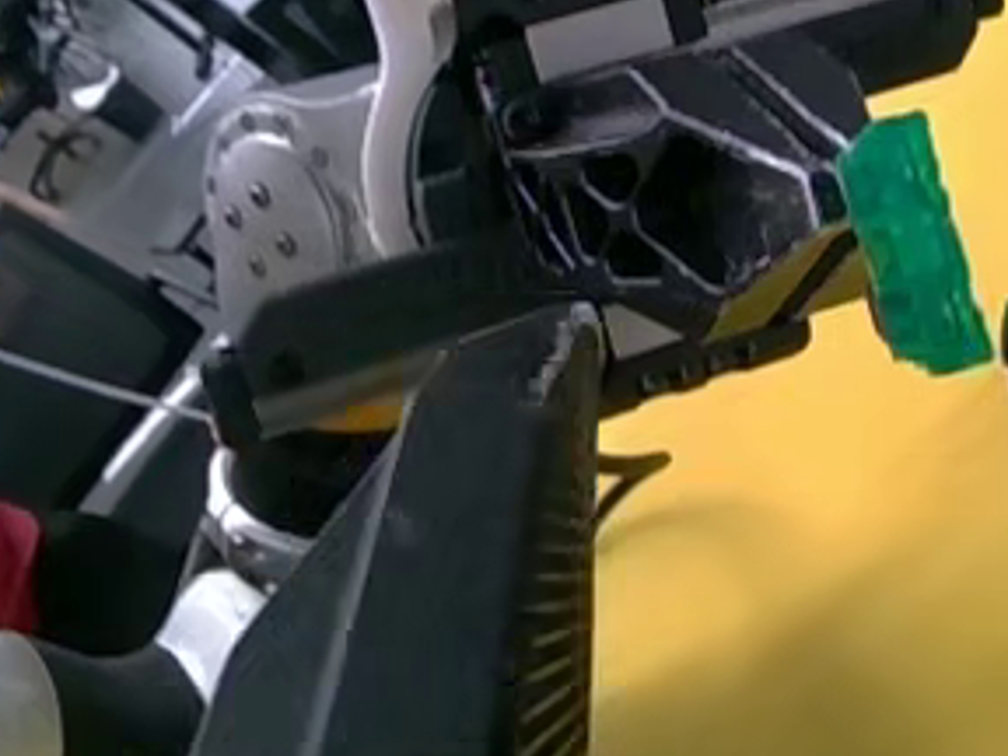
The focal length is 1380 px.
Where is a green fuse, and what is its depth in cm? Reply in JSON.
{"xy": [918, 243], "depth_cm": 10.8}
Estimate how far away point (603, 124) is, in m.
0.166
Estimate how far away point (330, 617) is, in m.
0.063
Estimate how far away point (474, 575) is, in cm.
6.4
